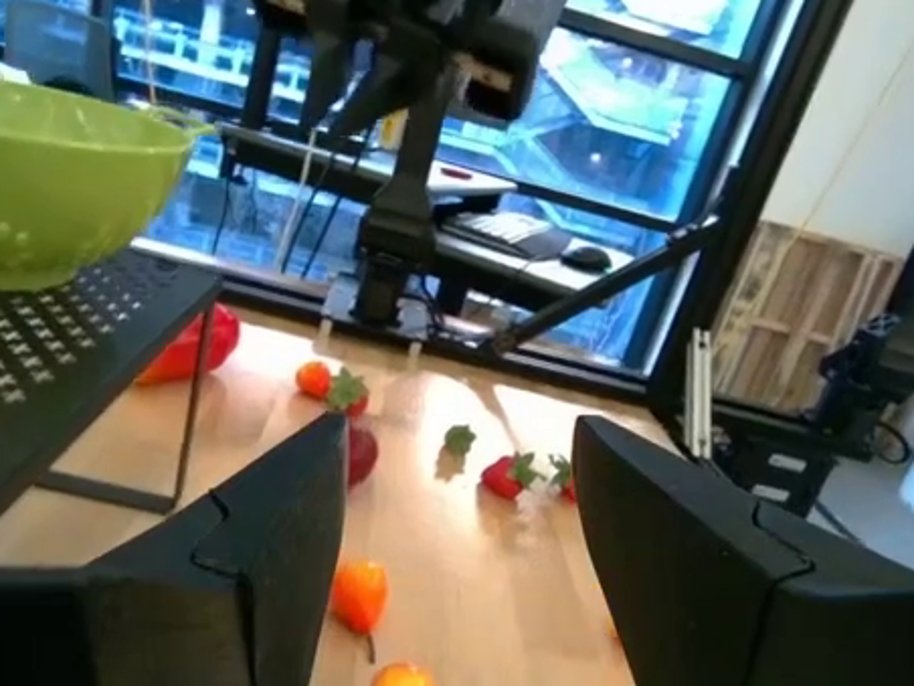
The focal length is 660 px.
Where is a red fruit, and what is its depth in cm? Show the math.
Pixel: (362, 444)
Opposite edges: (362, 427), (362, 480)
Apparent size = 480 - 427 = 53 px
Real size ≈ 3.7 cm
Depth = focal length × real size / apparent size = 660 × 3.7 / 53 = 46.1 cm
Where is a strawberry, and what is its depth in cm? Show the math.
Pixel: (510, 474)
Opposite edges: (491, 490), (533, 455)
Apparent size = √((533 - 491)² + (490 - 455)²) = 55 px
Real size ≈ 4.3 cm
Depth = focal length × real size / apparent size = 660 × 4.3 / 55 = 51.6 cm
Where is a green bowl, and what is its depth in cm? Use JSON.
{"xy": [9, 177], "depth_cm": 21.3}
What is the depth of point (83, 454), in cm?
43.1
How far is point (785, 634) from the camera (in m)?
0.056
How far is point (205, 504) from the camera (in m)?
0.072
